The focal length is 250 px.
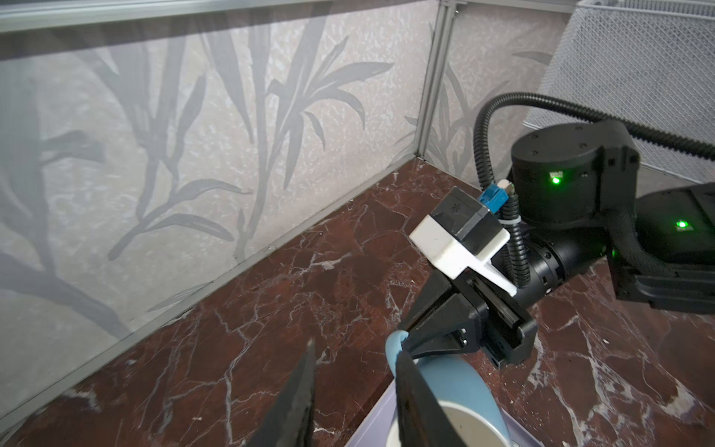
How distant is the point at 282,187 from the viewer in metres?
0.515

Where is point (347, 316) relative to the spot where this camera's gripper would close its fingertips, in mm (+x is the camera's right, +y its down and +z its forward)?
(-15, 101, 336)

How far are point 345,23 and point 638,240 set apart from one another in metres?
0.485

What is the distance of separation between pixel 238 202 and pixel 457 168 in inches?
24.66

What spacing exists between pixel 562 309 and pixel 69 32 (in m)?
0.743

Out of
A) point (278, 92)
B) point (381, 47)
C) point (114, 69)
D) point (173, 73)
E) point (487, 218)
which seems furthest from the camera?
point (381, 47)

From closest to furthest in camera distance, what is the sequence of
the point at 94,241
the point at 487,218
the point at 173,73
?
the point at 487,218 → the point at 173,73 → the point at 94,241

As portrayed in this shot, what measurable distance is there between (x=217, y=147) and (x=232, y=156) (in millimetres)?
27

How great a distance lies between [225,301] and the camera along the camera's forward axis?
0.444 m

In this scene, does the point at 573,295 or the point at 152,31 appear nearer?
the point at 152,31

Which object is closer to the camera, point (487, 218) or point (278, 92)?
point (487, 218)

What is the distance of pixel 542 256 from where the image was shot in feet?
0.686

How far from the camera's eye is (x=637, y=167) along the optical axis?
165 millimetres

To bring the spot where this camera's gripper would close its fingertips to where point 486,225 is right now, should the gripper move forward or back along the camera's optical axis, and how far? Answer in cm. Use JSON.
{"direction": "forward", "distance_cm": 5.8}

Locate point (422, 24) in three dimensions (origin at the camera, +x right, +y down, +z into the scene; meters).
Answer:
(0.153, -0.429, 0.581)

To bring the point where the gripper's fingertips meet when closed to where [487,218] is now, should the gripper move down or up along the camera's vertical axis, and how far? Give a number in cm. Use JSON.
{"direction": "up", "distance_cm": 5.3}

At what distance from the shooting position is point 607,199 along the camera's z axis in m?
0.182

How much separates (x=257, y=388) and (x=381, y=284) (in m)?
0.249

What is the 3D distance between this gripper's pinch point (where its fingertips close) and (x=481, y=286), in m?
0.153

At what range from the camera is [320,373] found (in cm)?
37.1

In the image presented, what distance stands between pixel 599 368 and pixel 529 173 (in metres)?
0.395

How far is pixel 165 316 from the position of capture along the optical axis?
0.438 m

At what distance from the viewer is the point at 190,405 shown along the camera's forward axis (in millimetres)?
342

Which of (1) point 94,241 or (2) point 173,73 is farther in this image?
(1) point 94,241

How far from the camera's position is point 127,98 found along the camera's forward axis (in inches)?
11.31

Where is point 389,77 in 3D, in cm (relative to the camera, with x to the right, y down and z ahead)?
(7.9, -31.9, 59.2)

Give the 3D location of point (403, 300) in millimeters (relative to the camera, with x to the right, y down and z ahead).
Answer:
(86, 133, 453)
